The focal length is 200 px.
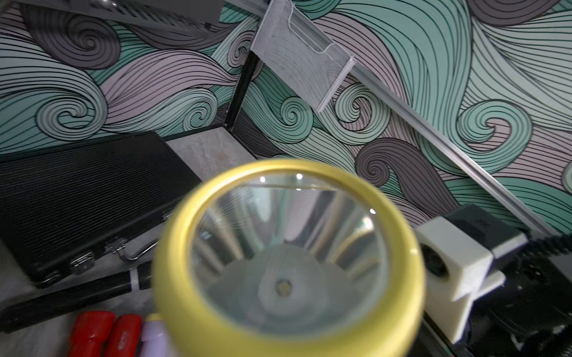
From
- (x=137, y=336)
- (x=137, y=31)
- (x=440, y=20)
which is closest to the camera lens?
(x=137, y=336)

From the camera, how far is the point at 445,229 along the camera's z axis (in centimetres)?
12.2

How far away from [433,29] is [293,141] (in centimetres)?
45.9

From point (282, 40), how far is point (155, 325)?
0.65 m

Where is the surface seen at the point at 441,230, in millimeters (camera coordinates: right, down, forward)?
(97, 28, 122)

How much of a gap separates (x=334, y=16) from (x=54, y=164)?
693 mm

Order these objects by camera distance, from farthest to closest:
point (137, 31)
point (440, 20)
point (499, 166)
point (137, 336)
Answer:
point (499, 166) > point (440, 20) > point (137, 31) > point (137, 336)

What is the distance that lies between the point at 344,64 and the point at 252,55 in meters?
0.32

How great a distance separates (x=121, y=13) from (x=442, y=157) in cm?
71.3

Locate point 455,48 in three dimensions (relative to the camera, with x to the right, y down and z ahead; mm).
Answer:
(396, -287, 458)

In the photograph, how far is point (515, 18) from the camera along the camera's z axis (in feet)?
1.32

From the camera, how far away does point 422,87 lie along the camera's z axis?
0.51m

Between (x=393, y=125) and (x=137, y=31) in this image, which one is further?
(x=393, y=125)

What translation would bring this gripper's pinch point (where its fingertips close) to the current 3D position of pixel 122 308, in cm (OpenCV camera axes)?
(-26.3, 14.4, 23.4)

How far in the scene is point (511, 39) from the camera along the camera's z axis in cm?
41.5

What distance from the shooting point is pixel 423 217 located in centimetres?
63.2

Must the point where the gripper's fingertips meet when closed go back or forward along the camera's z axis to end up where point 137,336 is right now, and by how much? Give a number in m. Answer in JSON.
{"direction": "forward", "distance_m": 0.204}

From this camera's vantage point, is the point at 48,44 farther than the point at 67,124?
No

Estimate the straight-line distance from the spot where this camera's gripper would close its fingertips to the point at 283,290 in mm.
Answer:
14

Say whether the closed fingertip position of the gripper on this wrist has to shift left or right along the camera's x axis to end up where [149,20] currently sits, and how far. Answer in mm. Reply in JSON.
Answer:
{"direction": "left", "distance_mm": 177}

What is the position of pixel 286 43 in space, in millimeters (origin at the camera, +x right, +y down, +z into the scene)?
(10, -353, 545)

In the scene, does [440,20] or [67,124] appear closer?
[67,124]

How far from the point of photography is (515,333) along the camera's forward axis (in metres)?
0.15

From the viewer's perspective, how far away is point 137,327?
11.97 inches

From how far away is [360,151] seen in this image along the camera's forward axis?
0.64 metres

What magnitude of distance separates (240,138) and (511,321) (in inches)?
32.41

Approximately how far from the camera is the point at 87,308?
0.31 m
